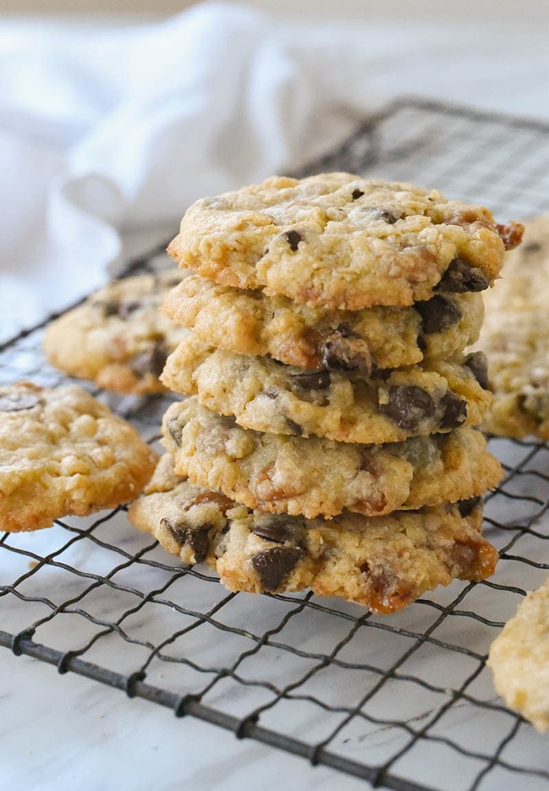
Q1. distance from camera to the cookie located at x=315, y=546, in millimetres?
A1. approximately 336 millimeters

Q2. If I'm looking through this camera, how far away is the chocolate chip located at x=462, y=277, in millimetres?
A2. approximately 327 millimeters

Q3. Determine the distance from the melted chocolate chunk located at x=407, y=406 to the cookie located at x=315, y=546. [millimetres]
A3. approximately 37 millimeters

